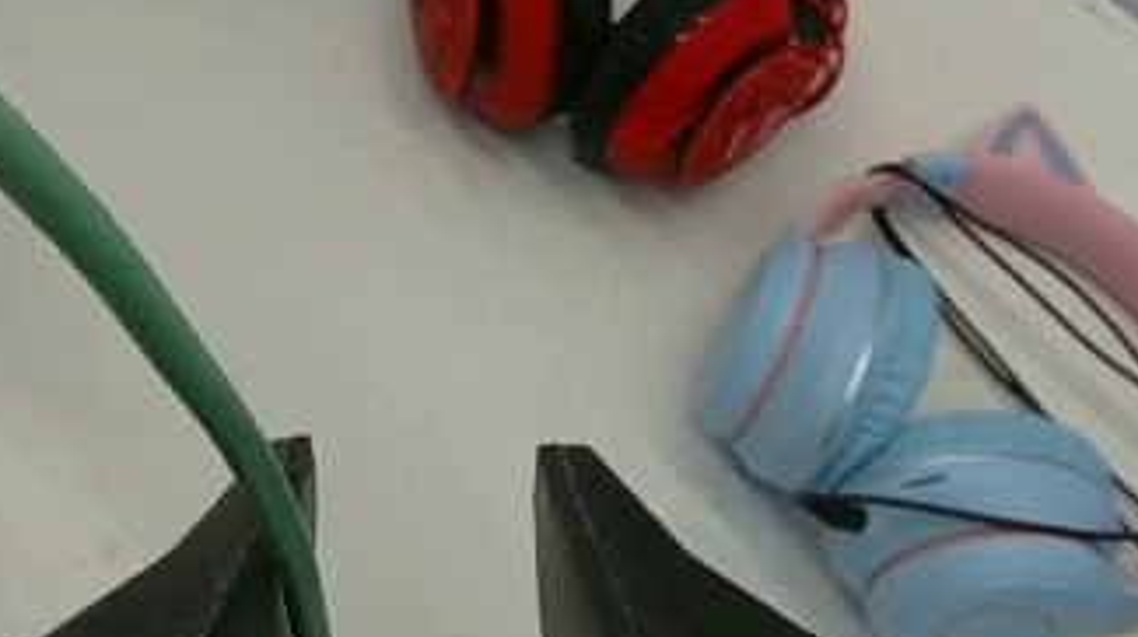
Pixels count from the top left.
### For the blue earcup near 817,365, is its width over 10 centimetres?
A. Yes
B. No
B. No

